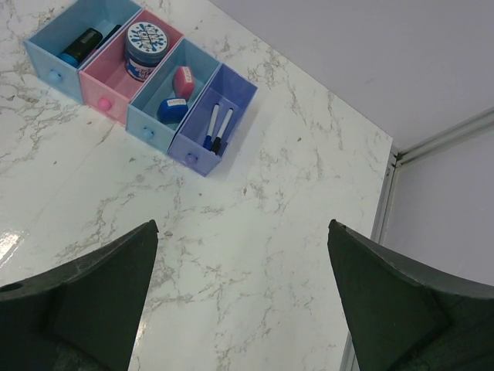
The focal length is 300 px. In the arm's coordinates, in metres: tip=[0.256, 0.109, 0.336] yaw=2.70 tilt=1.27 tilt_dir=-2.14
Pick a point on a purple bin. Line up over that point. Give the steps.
Purple bin: pixel (197, 147)
Going straight down, the gripper lands at: (157, 278)
Offset right in the image ≈ 0.029 m
Offset up in the image ≈ 0.177 m
Image right, in the arm's axes = (cos(yaw), sin(yaw)) = (cos(2.70), sin(2.70)) = (-0.904, 0.427)
Image up, in the arm's axes = (-sin(yaw), cos(yaw)) = (-0.427, -0.904)
Move = offset right × image right + offset up × image up = 0.029 × (-0.904, 0.427) + 0.177 × (-0.427, -0.904) = (-0.102, -0.148) m
Goal = tip + move = (0.256, 0.109) + (-0.102, -0.148) = (0.154, -0.039) m
Length of the move = √((-0.102)² + (-0.148)²) = 0.180 m
Lined up before the move (within 0.02 m)? 0.180 ≥ 0.02, so no
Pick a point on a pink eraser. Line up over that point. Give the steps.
Pink eraser: pixel (184, 79)
Going straight down, the gripper lands at: (157, 278)
Offset right in the image ≈ 0.005 m
Offset up in the image ≈ 0.305 m
Image right, in the arm's axes = (cos(yaw), sin(yaw)) = (cos(2.70), sin(2.70)) = (-0.904, 0.427)
Image up, in the arm's axes = (-sin(yaw), cos(yaw)) = (-0.427, -0.904)
Move = offset right × image right + offset up × image up = 0.005 × (-0.904, 0.427) + 0.305 × (-0.427, -0.904) = (-0.135, -0.274) m
Goal = tip + move = (0.256, 0.109) + (-0.135, -0.274) = (0.121, -0.165) m
Length of the move = √((-0.135)² + (-0.274)²) = 0.305 m
Lined up before the move (within 0.02 m)? 0.305 ≥ 0.02, so no
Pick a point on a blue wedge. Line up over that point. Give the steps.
Blue wedge: pixel (170, 108)
Going straight down, the gripper lands at: (157, 278)
Offset right in the image ≈ -0.012 m, after correcting for the viewing angle (in raw pixels, the point is right of the landing spot)
Offset up in the image ≈ 0.248 m
Image right, in the arm's axes = (cos(yaw), sin(yaw)) = (cos(2.70), sin(2.70)) = (-0.904, 0.427)
Image up, in the arm's axes = (-sin(yaw), cos(yaw)) = (-0.427, -0.904)
Move = offset right × image right + offset up × image up = -0.012 × (-0.904, 0.427) + 0.248 × (-0.427, -0.904) = (-0.095, -0.229) m
Goal = tip + move = (0.256, 0.109) + (-0.095, -0.229) = (0.161, -0.120) m
Length of the move = √((-0.095)² + (-0.229)²) = 0.248 m
Lined up before the move (within 0.02 m)? 0.248 ≥ 0.02, so no
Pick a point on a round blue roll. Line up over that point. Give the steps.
Round blue roll: pixel (147, 42)
Going straight down, the gripper lands at: (157, 278)
Offset right in the image ≈ -0.059 m
Offset up in the image ≈ 0.338 m
Image right, in the arm's axes = (cos(yaw), sin(yaw)) = (cos(2.70), sin(2.70)) = (-0.904, 0.427)
Image up, in the arm's axes = (-sin(yaw), cos(yaw)) = (-0.427, -0.904)
Move = offset right × image right + offset up × image up = -0.059 × (-0.904, 0.427) + 0.338 × (-0.427, -0.904) = (-0.091, -0.331) m
Goal = tip + move = (0.256, 0.109) + (-0.091, -0.331) = (0.165, -0.222) m
Length of the move = √((-0.091)² + (-0.331)²) = 0.343 m
Lined up before the move (within 0.02 m)? 0.343 ≥ 0.02, so no
